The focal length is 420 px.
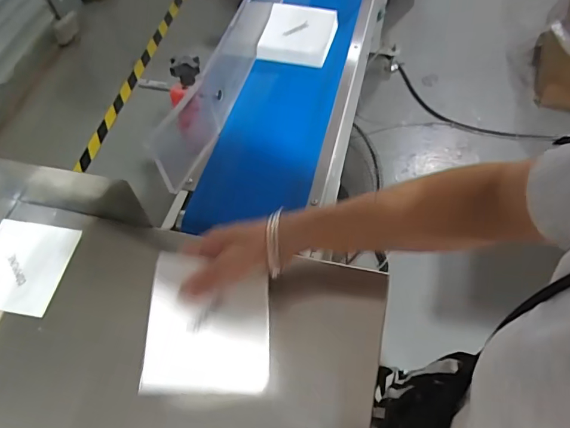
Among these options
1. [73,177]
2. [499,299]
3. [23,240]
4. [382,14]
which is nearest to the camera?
[73,177]

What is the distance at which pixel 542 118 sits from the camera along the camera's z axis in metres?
1.810

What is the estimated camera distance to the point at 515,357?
0.769ft

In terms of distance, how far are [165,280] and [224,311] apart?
6.5cm

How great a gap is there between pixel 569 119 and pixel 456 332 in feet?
3.826

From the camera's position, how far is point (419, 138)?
173.9 centimetres

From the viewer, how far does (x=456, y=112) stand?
1.810 m

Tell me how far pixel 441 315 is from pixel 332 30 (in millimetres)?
892

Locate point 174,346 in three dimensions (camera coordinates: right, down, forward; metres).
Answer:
(-0.107, 0.128, 0.411)

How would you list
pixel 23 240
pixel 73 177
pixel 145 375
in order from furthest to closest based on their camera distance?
pixel 23 240 > pixel 73 177 > pixel 145 375

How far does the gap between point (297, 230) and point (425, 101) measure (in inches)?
63.66

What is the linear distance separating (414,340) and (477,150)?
90.1cm

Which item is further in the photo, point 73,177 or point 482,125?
point 482,125

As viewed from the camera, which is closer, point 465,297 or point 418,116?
point 465,297

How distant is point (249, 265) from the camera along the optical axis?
42.3 cm

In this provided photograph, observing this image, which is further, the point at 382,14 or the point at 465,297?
the point at 382,14

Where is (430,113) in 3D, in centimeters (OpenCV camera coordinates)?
(62.1, -43.0, 181.2)

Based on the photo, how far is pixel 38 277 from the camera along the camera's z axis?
0.516 meters

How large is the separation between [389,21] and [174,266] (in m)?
2.173

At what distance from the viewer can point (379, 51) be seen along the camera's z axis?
187.8cm

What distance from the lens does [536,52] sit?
1.975 metres

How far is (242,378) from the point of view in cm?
42.2

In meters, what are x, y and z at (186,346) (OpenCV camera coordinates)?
(-0.096, 0.129, 0.413)
